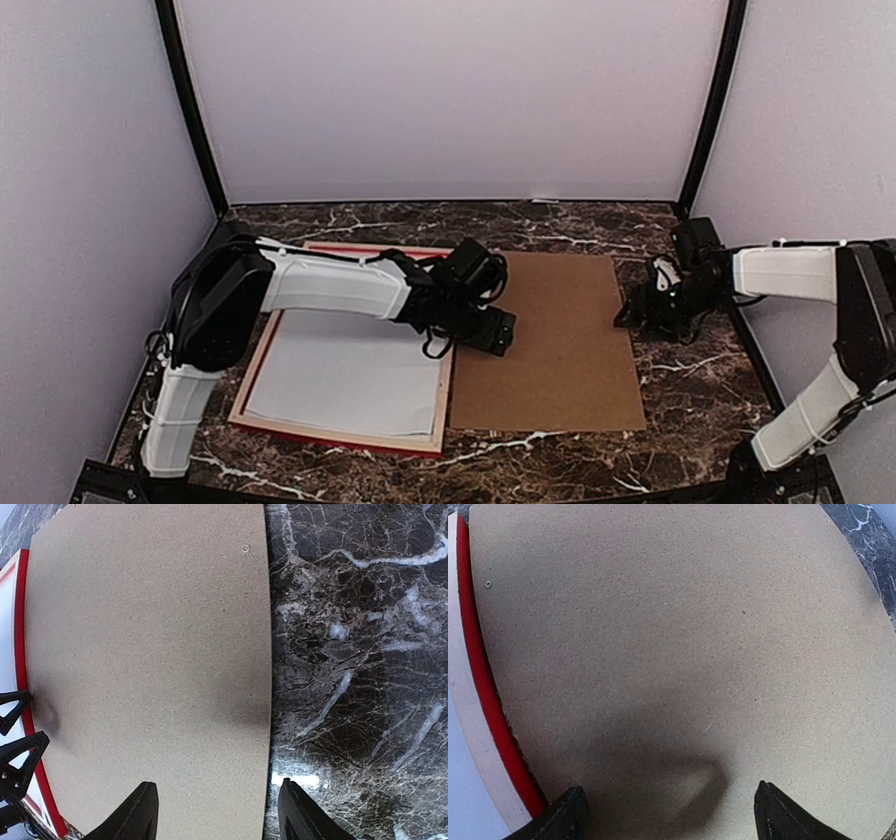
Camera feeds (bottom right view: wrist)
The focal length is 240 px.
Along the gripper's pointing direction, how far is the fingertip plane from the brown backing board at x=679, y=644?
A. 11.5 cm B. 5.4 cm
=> B
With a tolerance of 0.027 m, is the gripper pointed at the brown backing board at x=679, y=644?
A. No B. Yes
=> A
